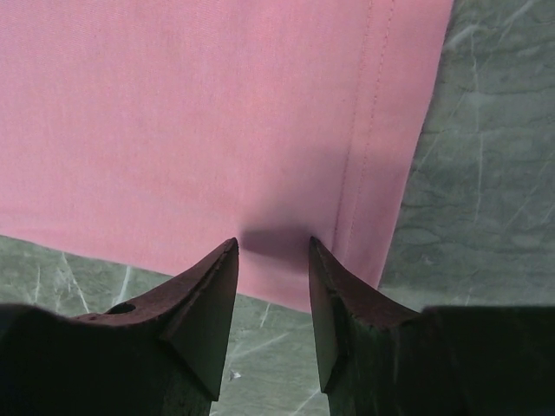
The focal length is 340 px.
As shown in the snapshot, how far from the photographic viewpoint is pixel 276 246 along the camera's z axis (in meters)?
0.155

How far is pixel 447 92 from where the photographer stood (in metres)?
0.112

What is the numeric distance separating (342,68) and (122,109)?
0.291 feet

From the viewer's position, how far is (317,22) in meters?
0.108

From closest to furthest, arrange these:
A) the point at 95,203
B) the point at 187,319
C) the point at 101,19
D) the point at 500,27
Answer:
the point at 187,319 < the point at 500,27 < the point at 101,19 < the point at 95,203

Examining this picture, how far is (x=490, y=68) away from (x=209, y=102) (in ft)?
0.314

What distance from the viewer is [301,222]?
146mm

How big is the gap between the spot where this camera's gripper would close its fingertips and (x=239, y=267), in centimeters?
2.5

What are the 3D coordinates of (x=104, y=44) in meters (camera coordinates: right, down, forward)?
(-0.067, -0.060, 0.126)

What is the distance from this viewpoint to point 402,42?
0.348ft

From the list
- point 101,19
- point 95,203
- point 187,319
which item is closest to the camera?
point 187,319

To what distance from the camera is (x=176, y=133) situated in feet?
0.451

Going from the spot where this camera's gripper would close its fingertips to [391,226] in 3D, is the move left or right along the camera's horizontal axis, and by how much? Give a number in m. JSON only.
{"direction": "right", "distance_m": 0.049}

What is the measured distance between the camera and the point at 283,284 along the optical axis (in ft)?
0.541

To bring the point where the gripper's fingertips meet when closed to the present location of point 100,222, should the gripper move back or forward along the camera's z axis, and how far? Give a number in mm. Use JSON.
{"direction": "forward", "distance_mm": 20}

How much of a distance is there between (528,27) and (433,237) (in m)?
0.077

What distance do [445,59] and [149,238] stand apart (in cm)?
14.6

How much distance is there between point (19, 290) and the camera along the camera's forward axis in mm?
211

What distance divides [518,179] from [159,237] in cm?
15.3

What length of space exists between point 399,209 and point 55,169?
0.510 feet

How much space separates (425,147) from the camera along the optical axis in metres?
0.121

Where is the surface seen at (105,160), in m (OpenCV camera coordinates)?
(-0.080, -0.020, 0.151)

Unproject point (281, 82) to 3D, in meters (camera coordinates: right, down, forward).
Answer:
(-0.001, -0.043, 0.120)

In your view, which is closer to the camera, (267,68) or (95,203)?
(267,68)

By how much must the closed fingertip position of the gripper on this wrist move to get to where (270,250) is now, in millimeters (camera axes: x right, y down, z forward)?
(-1, 2, 7)

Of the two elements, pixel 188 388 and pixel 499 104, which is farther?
pixel 499 104
